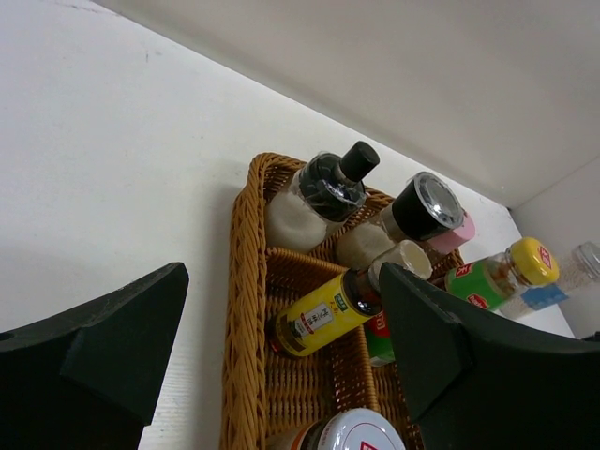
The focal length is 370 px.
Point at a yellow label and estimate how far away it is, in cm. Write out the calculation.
Pixel: (323, 314)
Endpoints: (305, 295), (332, 340)
Apparent size = sqrt((332 - 305)^2 + (340 - 295)^2) = 52 px
Actual size ≈ 4.0 cm
Depth = focal length * actual size / apparent size = 370 * 4.0 / 52 = 28.5 cm
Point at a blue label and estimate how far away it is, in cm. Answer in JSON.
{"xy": [538, 297], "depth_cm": 52.6}
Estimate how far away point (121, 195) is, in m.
0.33
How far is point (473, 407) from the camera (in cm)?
7.3
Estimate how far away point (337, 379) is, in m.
0.32
